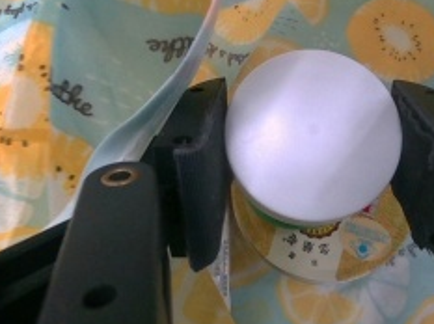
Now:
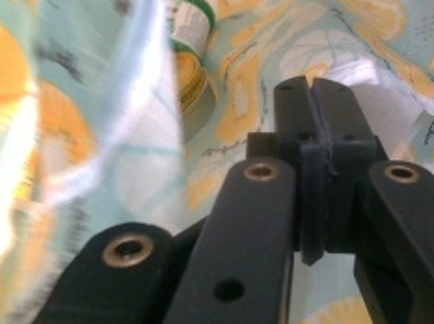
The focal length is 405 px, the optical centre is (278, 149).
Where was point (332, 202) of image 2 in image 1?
on the gripper
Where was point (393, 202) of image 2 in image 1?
on the gripper
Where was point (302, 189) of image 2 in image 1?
on the gripper
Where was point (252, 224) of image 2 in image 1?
on the gripper
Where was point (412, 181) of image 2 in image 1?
on the gripper
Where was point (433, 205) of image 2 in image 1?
on the gripper
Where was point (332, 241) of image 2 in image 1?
on the gripper
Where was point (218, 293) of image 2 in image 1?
on the gripper
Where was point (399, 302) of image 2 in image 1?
on the gripper
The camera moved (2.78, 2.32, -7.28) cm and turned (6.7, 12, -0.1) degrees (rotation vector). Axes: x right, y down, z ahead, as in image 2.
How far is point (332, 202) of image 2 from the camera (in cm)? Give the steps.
In image 1: it moves with the camera, so can't triangulate
Estimated depth ≈ 8.6 cm
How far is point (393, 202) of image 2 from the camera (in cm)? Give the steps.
In image 1: it moves with the camera, so can't triangulate
Estimated depth ≈ 6.8 cm
